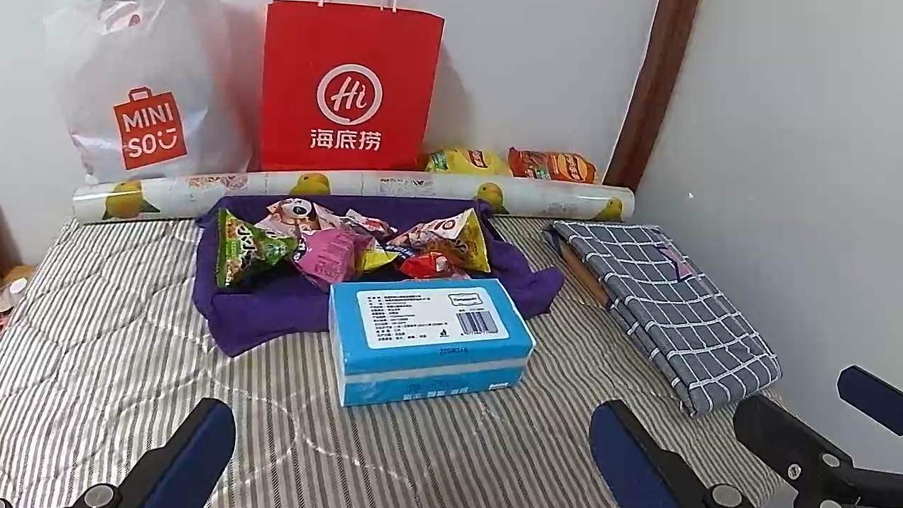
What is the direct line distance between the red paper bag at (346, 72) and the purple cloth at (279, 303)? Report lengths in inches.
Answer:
The distance is about 12.5 in.
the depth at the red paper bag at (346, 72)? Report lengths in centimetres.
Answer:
Somewhere near 50.6 cm.
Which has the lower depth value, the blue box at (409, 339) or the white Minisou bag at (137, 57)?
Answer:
The blue box is the nearer one.
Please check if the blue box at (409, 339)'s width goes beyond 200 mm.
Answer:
no
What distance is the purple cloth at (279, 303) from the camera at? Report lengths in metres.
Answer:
0.366 m or so.
